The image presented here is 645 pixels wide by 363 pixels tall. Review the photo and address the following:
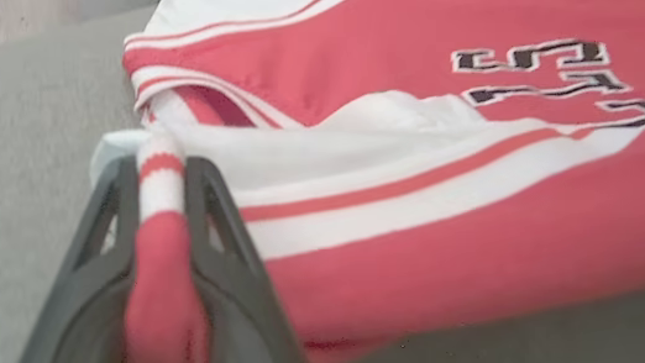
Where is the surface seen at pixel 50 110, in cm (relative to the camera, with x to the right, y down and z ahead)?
(-12.7, -3.3, 26.5)

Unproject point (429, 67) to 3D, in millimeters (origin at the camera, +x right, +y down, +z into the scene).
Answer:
(44, -49, 275)

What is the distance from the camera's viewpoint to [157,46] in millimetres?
280

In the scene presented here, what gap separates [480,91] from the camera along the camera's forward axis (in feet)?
0.844

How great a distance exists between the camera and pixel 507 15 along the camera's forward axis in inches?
12.51

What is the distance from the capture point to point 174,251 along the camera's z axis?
0.081 meters

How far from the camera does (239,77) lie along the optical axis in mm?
263

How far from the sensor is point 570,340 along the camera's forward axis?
0.643 feet

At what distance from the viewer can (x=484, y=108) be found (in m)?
0.246

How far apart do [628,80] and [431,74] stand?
73mm

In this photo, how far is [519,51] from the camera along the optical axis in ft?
0.950

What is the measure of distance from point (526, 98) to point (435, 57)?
0.045 meters

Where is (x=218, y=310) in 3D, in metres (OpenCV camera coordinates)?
(-0.013, 0.016, 0.075)

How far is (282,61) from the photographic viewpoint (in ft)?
0.912

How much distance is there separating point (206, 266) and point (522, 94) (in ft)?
0.671
